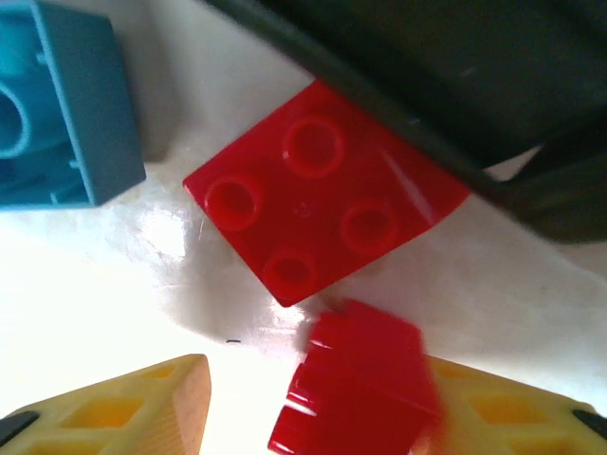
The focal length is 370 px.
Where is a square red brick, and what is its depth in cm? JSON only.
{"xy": [322, 204], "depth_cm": 6.4}
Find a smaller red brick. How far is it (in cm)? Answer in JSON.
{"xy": [356, 390], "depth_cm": 6.7}
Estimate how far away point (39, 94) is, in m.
0.06
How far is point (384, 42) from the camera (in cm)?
4.1
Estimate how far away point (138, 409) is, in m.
0.07
